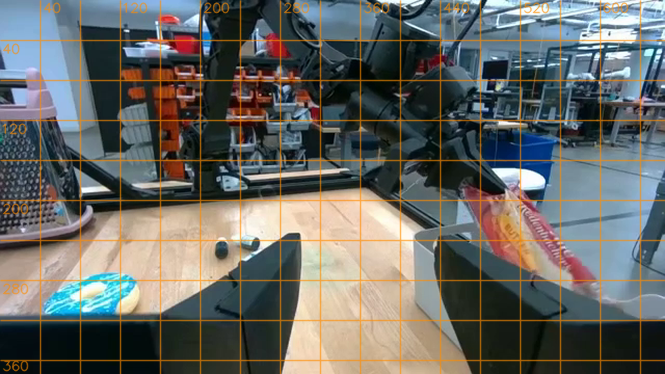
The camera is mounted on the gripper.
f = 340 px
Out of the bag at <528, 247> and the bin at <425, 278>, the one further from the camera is the bin.
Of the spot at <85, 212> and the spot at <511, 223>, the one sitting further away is the spot at <85, 212>.
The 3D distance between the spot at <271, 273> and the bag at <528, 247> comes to 30 cm.
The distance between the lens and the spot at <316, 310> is 38 cm.
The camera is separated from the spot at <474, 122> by 40 cm.
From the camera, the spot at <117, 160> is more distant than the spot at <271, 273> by 324 cm.
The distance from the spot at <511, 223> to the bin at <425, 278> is 10 cm.
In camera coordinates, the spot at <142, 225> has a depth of 58 cm.
